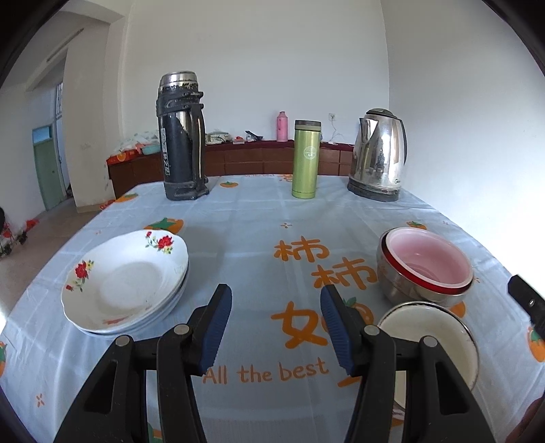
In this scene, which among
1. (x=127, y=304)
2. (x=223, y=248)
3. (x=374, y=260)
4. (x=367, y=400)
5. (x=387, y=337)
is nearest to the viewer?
(x=367, y=400)

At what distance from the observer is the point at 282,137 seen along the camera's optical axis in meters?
2.168

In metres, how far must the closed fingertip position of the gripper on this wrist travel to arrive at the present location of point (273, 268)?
0.137

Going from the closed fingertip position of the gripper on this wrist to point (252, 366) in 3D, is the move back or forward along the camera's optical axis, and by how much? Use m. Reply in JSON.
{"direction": "forward", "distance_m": 0.020}

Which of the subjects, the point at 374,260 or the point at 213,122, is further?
the point at 213,122

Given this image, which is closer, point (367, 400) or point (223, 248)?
point (367, 400)

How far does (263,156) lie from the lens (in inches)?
80.70

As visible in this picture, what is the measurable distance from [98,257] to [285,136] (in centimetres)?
228.3

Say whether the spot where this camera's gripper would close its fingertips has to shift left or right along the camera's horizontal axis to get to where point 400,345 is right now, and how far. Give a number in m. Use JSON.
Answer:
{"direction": "right", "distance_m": 0.050}

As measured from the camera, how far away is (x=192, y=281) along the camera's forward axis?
0.791ft

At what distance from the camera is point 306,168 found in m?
0.458

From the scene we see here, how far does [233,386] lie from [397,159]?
1.929 ft

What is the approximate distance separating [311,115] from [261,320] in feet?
8.210

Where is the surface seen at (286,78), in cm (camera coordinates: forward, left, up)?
(193.4, -14.0, 180.8)

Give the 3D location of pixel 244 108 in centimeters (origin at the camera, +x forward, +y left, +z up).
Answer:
(210.1, 35.0, 146.9)

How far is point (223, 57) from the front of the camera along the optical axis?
1.759 m

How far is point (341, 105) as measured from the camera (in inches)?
82.11

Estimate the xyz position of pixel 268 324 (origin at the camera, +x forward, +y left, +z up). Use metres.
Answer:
(0.191, 0.006, -0.087)

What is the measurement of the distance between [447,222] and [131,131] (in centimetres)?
324.8

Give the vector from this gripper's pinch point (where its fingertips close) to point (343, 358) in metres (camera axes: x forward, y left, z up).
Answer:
(-0.061, -0.027, -0.014)

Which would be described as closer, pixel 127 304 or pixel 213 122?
pixel 127 304

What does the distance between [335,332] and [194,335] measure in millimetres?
61

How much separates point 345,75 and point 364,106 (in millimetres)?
466

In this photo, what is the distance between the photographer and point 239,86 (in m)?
1.960

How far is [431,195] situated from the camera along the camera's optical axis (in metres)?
1.614

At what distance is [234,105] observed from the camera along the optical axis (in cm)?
207.5

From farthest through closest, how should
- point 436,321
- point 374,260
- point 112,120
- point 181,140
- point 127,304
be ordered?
1. point 112,120
2. point 181,140
3. point 374,260
4. point 127,304
5. point 436,321
